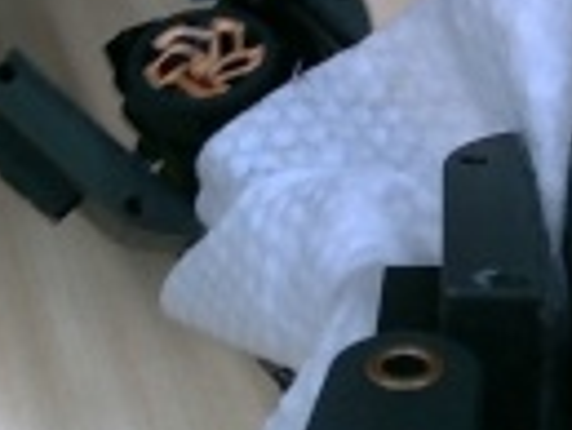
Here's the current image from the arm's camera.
When pixel column 139, row 232 and the white wipe at column 392, row 144 are compared by distance to the camera, the closer is the white wipe at column 392, row 144.
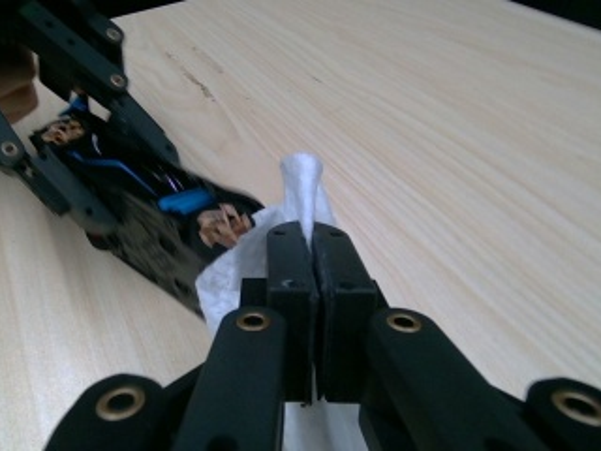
When pixel column 416, row 286 and the car at column 147, row 202 are compared by distance to the camera, the closer is the car at column 147, row 202.
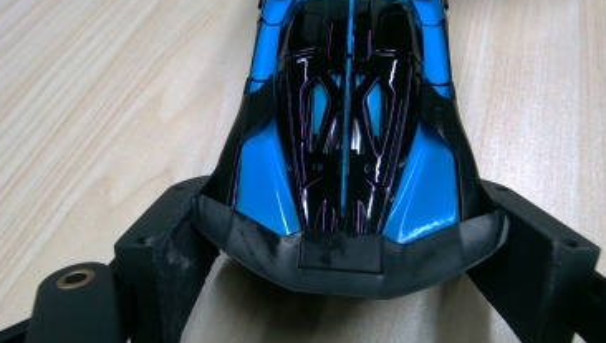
When the toy race car at column 350, row 143 and the desk at column 76, row 101 are compared by distance to the camera, the closer is the toy race car.
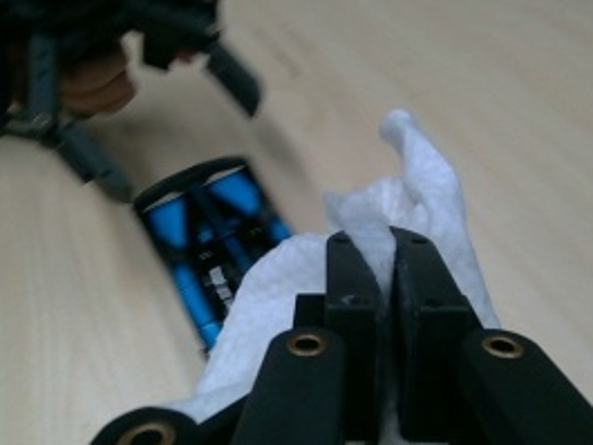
When the crumpled white wipe at column 424, row 186 and the car at column 209, row 235 are compared by distance to the camera, the closer is the crumpled white wipe.
